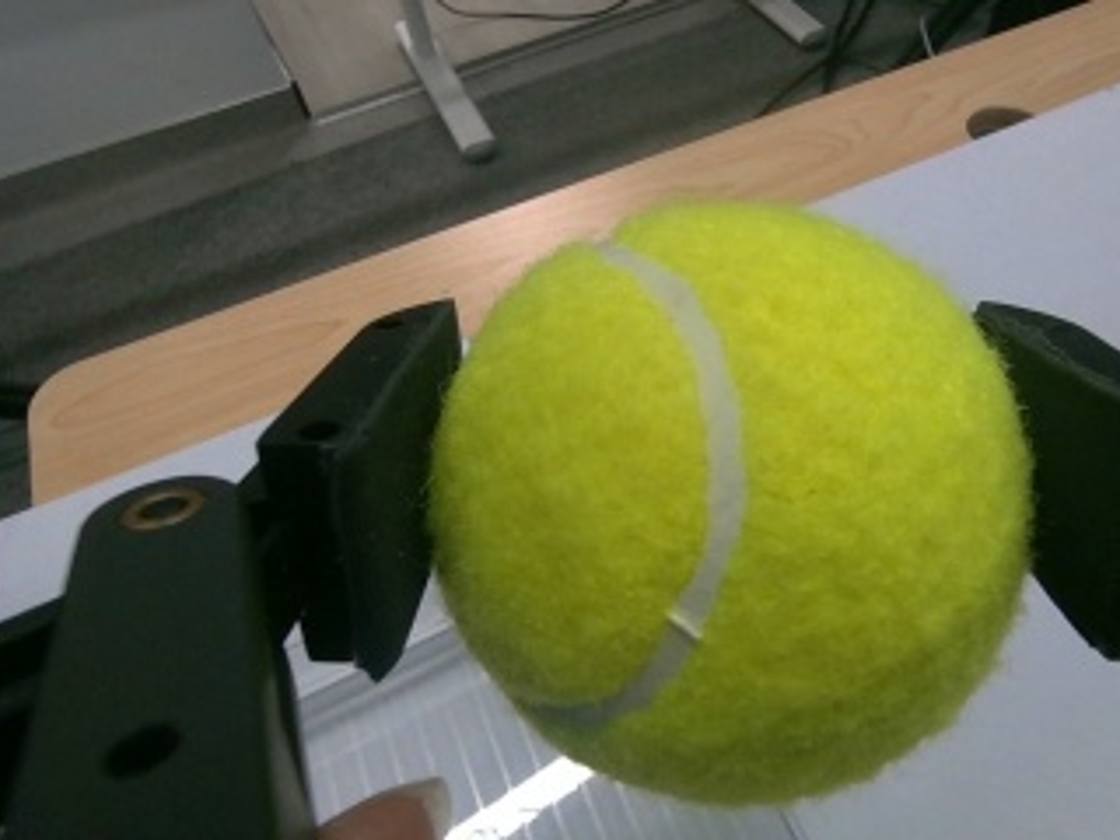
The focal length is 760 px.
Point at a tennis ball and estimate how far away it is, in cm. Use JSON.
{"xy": [729, 516], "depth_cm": 7.2}
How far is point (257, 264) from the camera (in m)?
1.350
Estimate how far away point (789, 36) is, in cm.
171.4
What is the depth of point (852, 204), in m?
0.397
